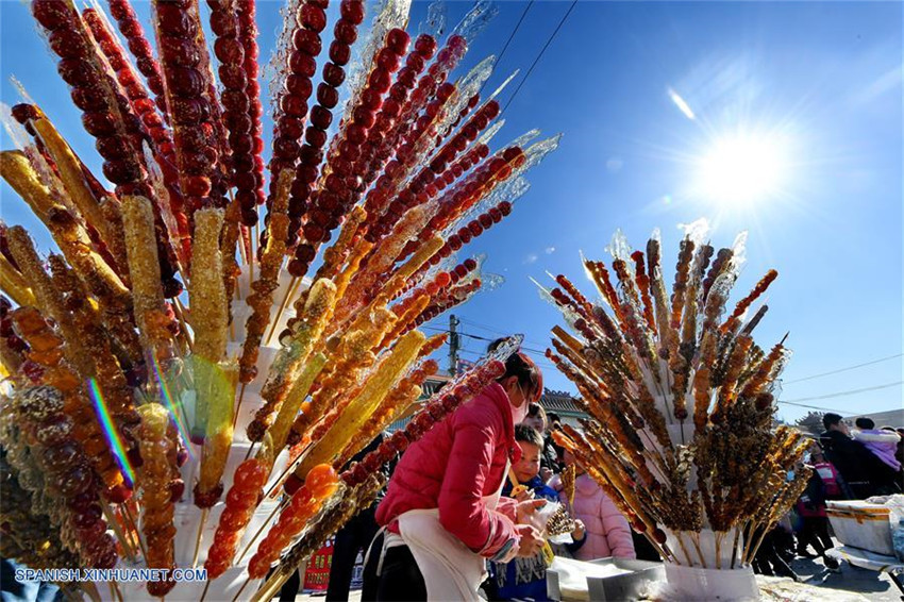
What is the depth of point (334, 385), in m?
0.805
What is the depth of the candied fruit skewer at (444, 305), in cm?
122.6
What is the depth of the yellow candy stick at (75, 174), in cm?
77.2
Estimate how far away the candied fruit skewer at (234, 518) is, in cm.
68.3
